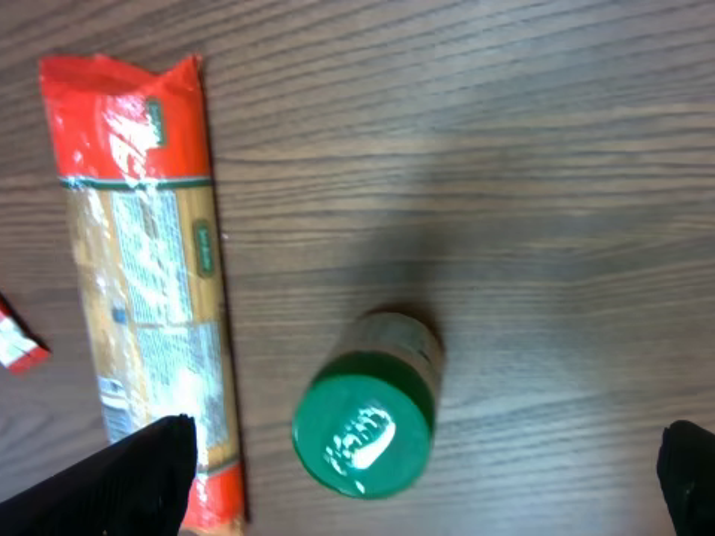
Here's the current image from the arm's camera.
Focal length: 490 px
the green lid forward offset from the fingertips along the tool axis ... 9 cm
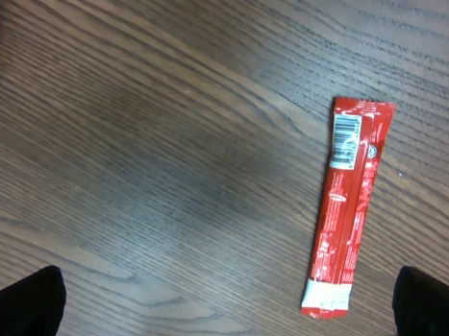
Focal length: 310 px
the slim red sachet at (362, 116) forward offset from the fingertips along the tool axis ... 11 cm
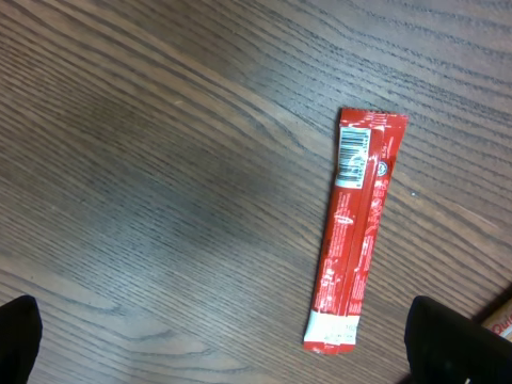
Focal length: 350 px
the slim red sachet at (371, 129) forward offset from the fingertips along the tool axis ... 11 cm
